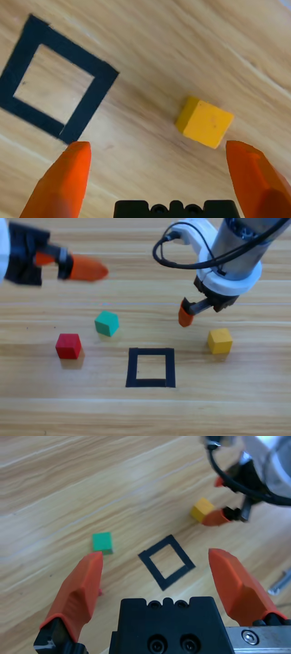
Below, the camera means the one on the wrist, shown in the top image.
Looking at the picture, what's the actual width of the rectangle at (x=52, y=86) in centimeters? Roughly 10.1cm.
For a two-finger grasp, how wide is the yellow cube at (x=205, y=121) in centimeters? Roughly 5.3cm.
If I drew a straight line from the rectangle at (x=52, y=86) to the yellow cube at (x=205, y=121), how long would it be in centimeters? Roughly 16.4cm.
